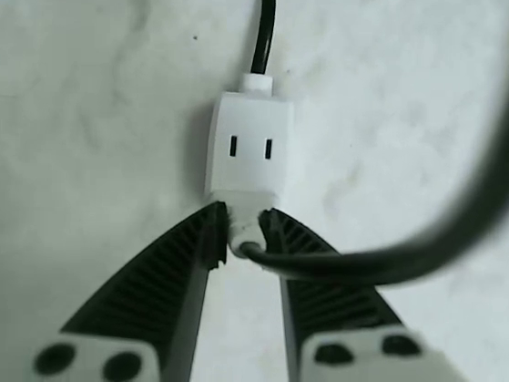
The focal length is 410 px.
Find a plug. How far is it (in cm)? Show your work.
Pixel: (252, 119)
Edge pixels: (237, 255), (256, 74)
Apparent size = √((256 − 237)² + (255 − 74)²) = 182 px
Actual size ≈ 5.9 cm
Distance from the camera = focal length × actual size / apparent size = 410 × 5.9 / 182 = 13.3 cm
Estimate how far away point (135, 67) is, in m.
0.145
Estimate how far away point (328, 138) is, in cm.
14.3
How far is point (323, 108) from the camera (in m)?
0.141
